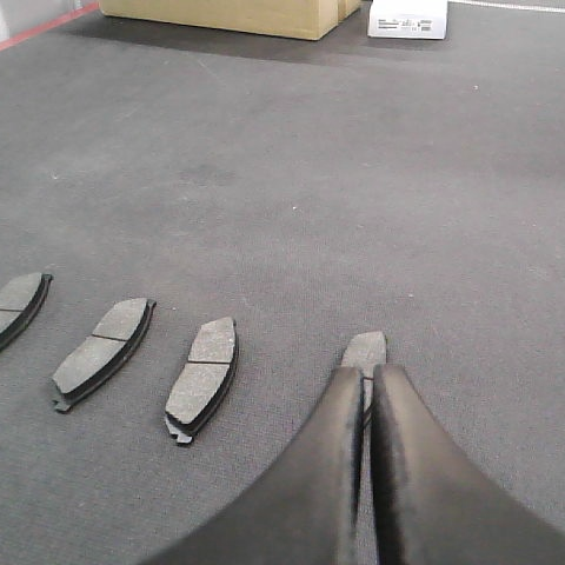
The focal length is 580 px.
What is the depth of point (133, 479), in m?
0.37
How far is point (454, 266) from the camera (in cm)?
53.7
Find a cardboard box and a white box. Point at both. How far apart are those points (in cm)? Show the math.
Cardboard box: at (290, 18), depth ~ 103.1 cm
White box: at (394, 18), depth ~ 104.5 cm
Gap across the image ~ 18.6 cm
Depth gap = 104.5 - 103.1 = 1.4 cm
Straight-line distance = sqrt(gap across the image**2 + depth gap**2) = sqrt(18.6**2 + 1.4**2) = 18.7 cm
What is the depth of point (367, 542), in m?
0.34
